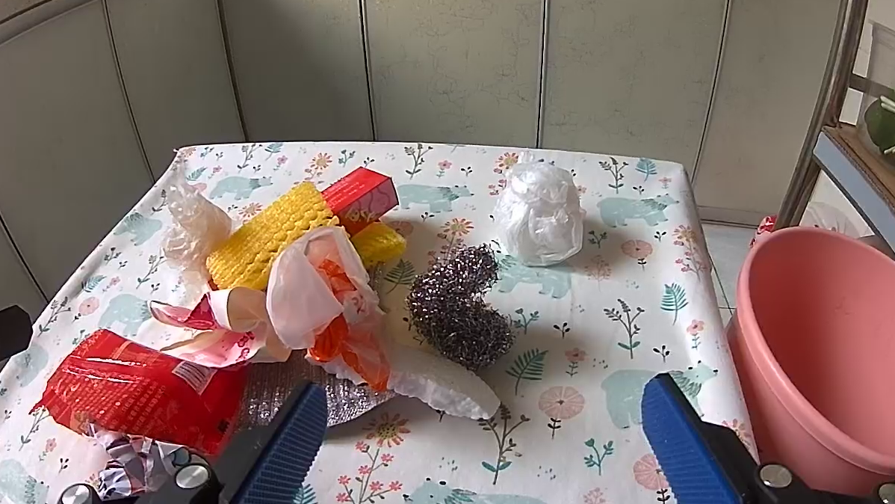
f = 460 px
Input: Does the white plastic bag @ (539, 211) come in wider than 2.7 centimetres? True or false?
Output: true
Input: Moving the white plastic bag @ (539, 211) toward the red box @ (360, 197): is that a move to the left or to the right in this view?
Output: left
Input: From the camera's view, to reach the pink bin @ (849, 363), which way must the white plastic bag @ (539, 211) travel horizontally?
Output: right
Input: To put the pink bin @ (849, 363) at the white plastic bag @ (539, 211), which way in the frame must it move? Answer with up or down.
Output: up
